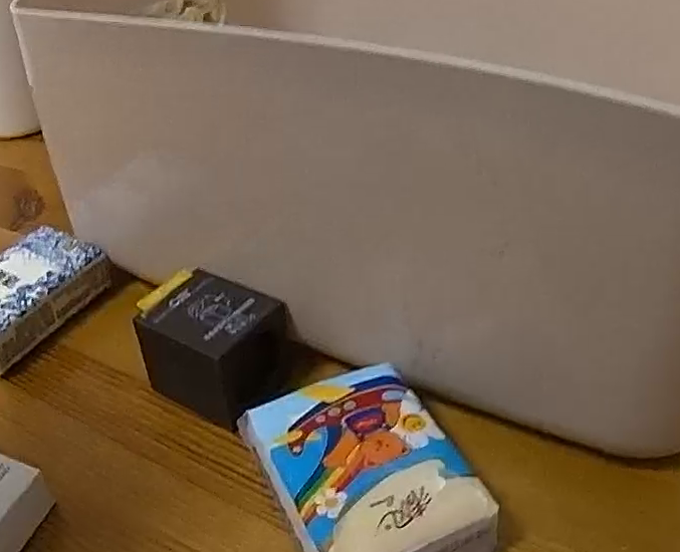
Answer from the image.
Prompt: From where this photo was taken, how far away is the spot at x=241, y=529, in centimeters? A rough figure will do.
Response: 20 cm

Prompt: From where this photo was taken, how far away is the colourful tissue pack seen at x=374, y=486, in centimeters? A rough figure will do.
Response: 19 cm

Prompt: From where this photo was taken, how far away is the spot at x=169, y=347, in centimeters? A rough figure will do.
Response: 23 cm

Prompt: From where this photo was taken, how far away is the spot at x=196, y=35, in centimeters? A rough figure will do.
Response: 19 cm

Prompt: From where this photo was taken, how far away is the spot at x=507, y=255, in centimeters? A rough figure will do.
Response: 18 cm

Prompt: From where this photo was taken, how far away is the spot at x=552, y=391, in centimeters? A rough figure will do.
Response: 20 cm

